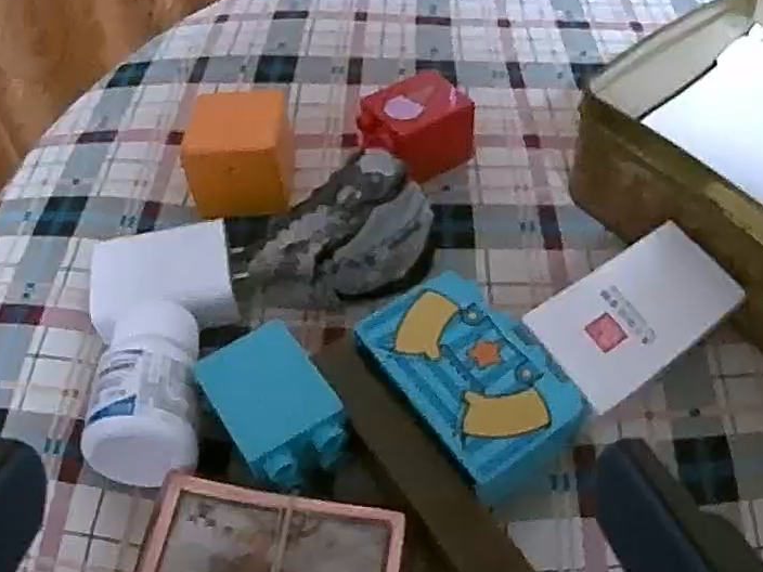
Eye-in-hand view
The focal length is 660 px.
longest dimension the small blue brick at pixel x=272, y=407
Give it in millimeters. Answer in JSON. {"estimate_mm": 51}
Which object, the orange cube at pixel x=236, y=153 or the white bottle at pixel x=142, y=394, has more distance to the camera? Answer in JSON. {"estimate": "orange cube"}
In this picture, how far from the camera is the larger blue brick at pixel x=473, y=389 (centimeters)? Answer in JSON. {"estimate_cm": 18.1}
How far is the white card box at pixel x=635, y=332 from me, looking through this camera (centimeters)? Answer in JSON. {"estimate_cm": 19.0}
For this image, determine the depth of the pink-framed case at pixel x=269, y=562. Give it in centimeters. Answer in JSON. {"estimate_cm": 16.3}
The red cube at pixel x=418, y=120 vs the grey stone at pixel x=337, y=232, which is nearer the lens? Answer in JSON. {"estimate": "grey stone"}
